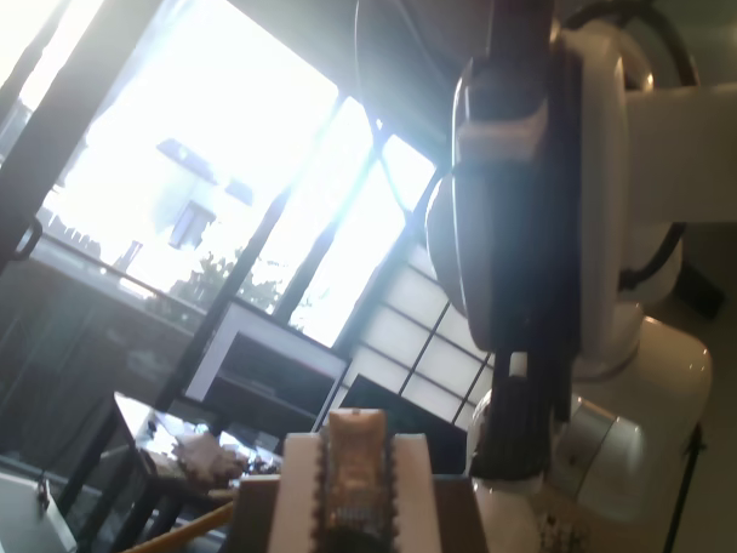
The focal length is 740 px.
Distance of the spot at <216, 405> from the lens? That's 215.8cm.
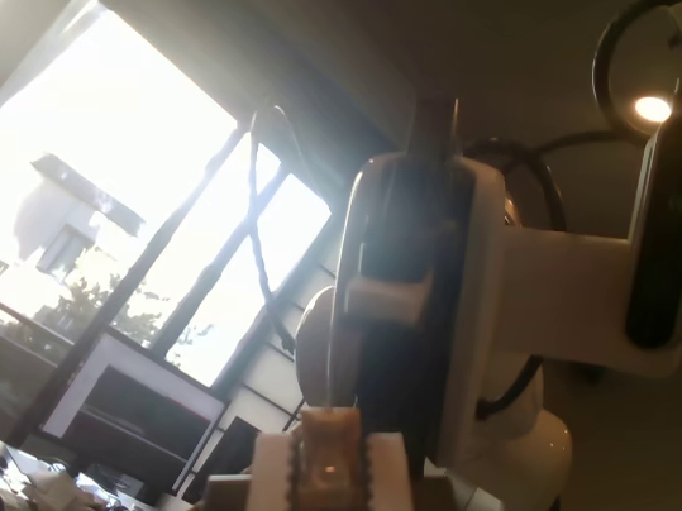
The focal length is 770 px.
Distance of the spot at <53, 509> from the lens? That's 171.1cm.
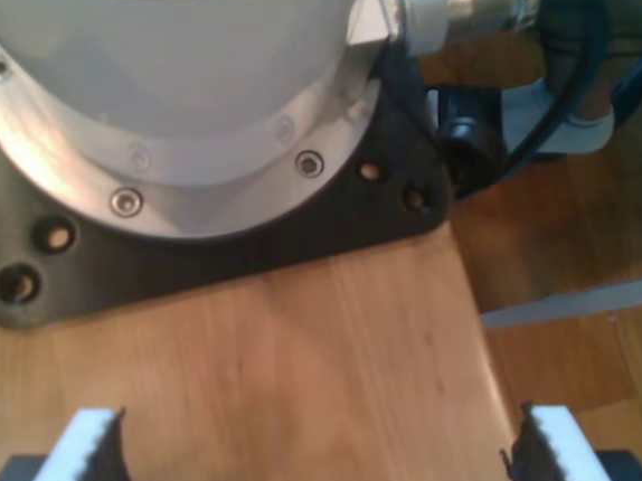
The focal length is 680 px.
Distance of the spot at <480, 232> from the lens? That's 111.8cm.
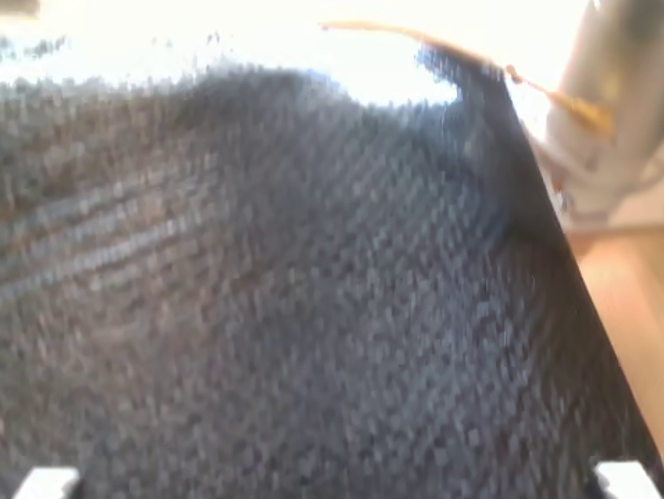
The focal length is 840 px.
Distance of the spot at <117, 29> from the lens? That's 54.0cm.
